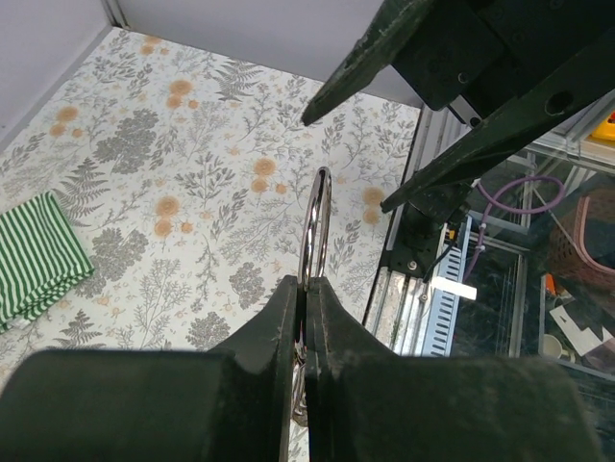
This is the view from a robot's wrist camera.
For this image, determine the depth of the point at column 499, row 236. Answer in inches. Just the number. 25
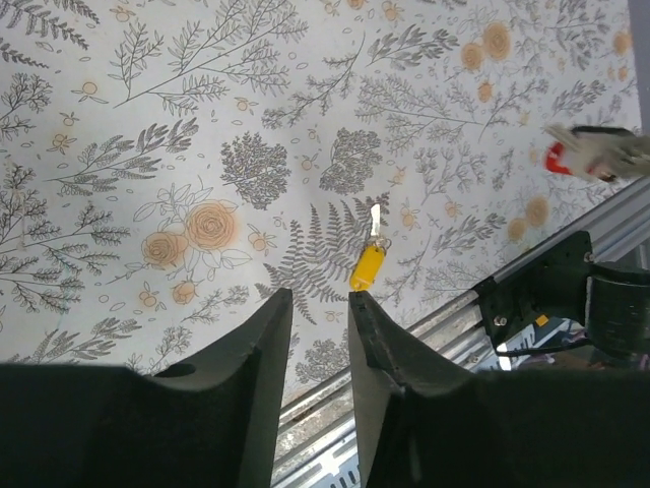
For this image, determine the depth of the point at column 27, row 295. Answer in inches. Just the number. 11
